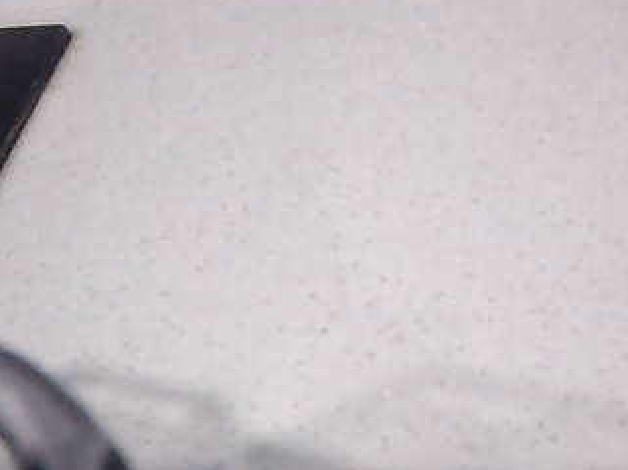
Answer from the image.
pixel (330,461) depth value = 0.152 m
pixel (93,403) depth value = 0.170 m
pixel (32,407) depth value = 0.171 m
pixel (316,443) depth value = 0.155 m
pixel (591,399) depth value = 0.152 m
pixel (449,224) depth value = 0.190 m
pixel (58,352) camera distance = 0.181 m
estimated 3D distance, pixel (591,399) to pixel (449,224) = 0.052 m
